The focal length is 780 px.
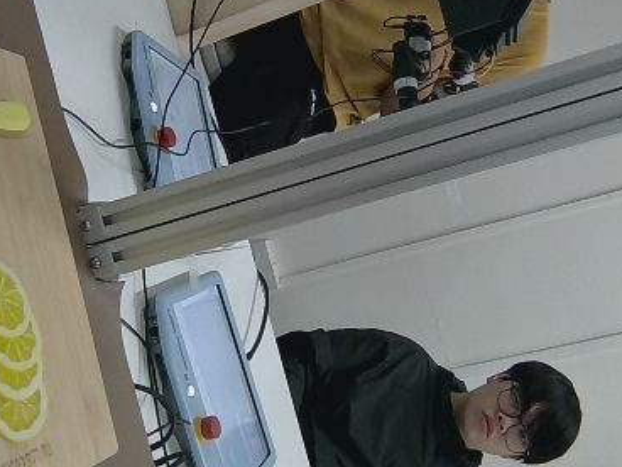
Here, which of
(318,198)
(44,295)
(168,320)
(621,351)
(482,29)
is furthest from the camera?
(621,351)

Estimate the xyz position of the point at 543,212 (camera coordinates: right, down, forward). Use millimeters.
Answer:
(710, -64, 2425)

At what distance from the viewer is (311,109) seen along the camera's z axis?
164.4 centimetres

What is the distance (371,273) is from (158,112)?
1.582 meters

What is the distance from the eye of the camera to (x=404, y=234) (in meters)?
2.536

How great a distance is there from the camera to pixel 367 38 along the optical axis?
5.398ft

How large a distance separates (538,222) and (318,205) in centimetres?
194.6

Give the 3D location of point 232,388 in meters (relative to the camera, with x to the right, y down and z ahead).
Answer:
(-0.109, 0.214, 1.071)

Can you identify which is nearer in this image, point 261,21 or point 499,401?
point 261,21

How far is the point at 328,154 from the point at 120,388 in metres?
0.267

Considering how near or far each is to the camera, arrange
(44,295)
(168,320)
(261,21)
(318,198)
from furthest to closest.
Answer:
(261,21) → (168,320) → (318,198) → (44,295)

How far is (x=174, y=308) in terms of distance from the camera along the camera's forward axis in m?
0.974

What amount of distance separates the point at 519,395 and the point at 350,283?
1048 mm

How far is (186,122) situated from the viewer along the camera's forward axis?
116.8 cm

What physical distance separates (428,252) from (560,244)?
399 millimetres

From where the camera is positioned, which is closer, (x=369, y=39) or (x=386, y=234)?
(x=369, y=39)

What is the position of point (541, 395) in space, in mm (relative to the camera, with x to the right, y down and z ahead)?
(466, 327, 1596)

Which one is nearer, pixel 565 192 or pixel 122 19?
pixel 122 19

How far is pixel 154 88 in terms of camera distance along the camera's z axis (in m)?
1.090

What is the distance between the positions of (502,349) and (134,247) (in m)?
2.024

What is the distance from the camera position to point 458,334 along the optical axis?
8.292ft

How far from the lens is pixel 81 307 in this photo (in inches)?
24.12

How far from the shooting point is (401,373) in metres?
1.629
